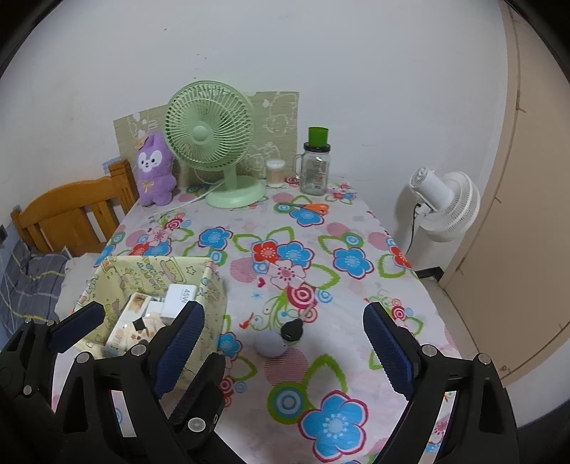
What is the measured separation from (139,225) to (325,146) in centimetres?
53.8

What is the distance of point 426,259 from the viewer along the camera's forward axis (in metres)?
1.12

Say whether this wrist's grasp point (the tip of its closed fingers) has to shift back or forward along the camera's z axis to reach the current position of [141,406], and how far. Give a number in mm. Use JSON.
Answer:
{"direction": "back", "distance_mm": 88}

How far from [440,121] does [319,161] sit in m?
0.58

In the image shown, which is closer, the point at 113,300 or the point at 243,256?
the point at 113,300

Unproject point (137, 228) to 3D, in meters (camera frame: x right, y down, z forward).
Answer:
(-0.385, -0.041, 0.486)

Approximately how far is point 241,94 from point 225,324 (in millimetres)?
411

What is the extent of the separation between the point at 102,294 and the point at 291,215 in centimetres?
43.0

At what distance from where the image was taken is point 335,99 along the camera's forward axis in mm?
549

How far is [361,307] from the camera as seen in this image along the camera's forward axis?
0.33 m

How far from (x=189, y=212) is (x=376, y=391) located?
56.3 centimetres

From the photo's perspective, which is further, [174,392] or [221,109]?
[221,109]

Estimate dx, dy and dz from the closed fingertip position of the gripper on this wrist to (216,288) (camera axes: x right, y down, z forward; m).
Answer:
(-0.090, 0.022, 0.148)

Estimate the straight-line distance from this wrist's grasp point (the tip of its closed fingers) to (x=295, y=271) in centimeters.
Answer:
25.8

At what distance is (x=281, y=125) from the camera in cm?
59.1

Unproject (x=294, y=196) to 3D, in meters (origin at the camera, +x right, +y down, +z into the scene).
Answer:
(0.032, -0.133, 0.595)

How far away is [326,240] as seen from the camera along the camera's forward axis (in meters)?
0.45

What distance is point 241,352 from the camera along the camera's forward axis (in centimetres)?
26.9

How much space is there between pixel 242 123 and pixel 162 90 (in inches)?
13.68

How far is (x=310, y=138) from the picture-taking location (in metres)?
0.51

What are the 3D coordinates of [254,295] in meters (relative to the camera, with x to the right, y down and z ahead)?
(-0.047, 0.082, 0.345)

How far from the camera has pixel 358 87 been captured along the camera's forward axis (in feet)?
1.72

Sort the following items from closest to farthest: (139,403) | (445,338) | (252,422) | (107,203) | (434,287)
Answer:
(139,403), (252,422), (445,338), (107,203), (434,287)

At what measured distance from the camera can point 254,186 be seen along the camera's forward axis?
594mm

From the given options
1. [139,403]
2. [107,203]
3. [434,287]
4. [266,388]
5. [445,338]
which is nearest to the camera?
[139,403]

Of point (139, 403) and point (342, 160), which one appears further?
point (342, 160)

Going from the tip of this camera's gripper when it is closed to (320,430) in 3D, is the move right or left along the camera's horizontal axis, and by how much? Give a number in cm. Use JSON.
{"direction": "right", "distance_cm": 4.3}
